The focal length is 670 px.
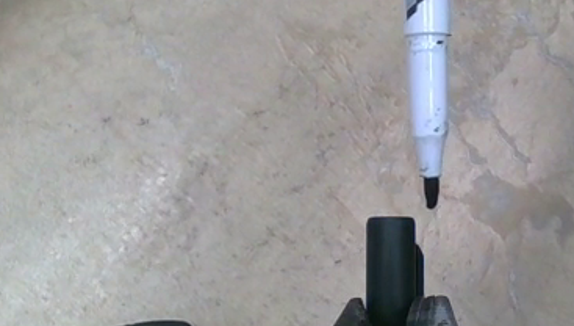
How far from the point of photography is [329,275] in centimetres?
24.6

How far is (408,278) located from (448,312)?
0.55 inches

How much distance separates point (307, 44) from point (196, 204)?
91 mm

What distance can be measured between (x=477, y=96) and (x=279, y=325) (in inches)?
5.38

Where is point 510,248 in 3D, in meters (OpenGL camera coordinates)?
(0.089, -0.034, -0.256)

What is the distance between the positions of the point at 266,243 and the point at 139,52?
9.9 centimetres

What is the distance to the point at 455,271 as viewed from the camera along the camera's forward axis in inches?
9.83

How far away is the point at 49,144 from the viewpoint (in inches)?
10.54

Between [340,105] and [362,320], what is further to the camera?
[340,105]

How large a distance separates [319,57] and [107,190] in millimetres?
104

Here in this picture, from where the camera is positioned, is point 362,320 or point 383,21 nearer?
point 362,320

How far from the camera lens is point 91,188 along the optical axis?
0.259 meters

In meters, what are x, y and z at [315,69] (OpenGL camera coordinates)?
(0.013, 0.040, -0.296)

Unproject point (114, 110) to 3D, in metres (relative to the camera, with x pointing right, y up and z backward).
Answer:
(-0.063, 0.019, -0.277)

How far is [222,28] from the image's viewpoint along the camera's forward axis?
0.995ft

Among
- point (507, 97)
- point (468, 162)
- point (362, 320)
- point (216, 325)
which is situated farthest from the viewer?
point (507, 97)

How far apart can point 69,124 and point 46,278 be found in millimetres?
61

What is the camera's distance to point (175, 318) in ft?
0.771

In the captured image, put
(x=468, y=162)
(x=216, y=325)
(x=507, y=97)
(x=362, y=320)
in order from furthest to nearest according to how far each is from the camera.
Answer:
1. (x=507, y=97)
2. (x=468, y=162)
3. (x=216, y=325)
4. (x=362, y=320)

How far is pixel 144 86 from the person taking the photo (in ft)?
0.934

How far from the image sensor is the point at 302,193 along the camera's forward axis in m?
0.263

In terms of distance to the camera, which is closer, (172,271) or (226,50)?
(172,271)

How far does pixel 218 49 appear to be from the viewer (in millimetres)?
297
